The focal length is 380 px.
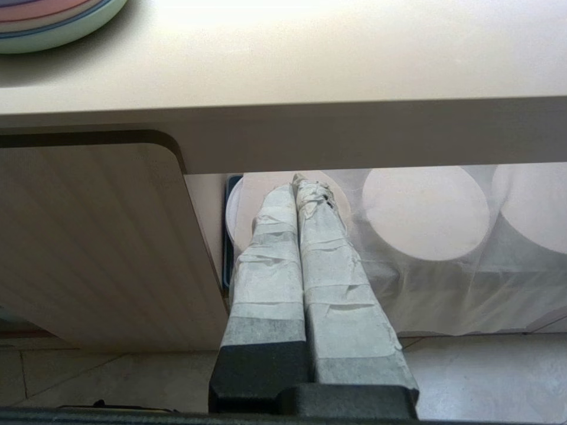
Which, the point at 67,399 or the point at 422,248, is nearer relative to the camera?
the point at 422,248

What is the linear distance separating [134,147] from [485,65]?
0.319 meters

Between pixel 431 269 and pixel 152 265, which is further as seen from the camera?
pixel 431 269

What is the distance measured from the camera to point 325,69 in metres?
0.327

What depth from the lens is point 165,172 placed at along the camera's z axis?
36.6cm

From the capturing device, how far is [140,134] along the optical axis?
0.327m

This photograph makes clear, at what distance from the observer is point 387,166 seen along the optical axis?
0.407 meters

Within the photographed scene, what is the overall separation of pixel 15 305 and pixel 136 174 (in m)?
0.503

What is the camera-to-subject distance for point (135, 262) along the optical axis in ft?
1.755

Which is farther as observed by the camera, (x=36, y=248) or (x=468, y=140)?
(x=36, y=248)

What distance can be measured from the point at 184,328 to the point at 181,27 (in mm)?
663

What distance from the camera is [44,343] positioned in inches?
39.14

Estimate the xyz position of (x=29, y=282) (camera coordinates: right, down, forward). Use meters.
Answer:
(-0.408, 0.112, 0.577)

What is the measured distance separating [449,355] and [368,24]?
38.89 inches

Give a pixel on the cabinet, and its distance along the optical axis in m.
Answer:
(61, 235), 0.458 m

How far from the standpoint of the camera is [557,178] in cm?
81.1

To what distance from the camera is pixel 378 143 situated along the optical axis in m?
0.364

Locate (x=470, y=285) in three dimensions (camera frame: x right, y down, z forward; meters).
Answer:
(0.355, 0.140, 0.734)
